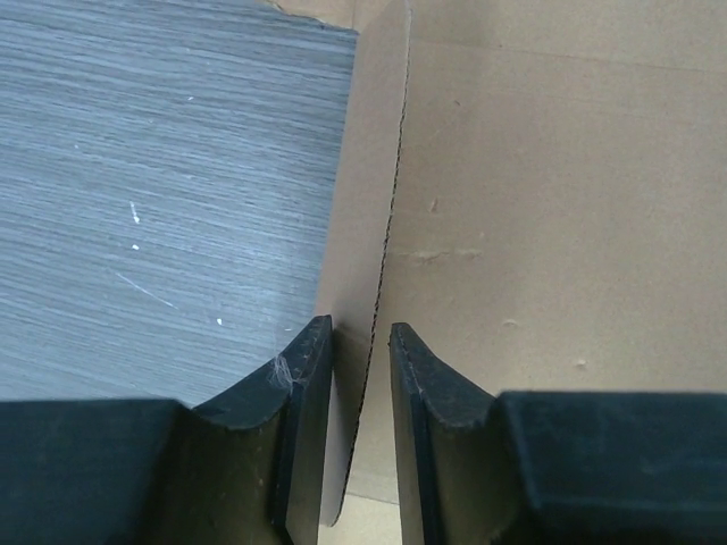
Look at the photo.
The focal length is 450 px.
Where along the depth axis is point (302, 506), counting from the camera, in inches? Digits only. 3.4
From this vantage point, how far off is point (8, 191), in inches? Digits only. 8.8
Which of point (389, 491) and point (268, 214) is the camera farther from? point (389, 491)
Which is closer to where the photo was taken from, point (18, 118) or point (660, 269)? point (660, 269)
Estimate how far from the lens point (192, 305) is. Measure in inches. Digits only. 8.9
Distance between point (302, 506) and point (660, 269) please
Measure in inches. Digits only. 6.5
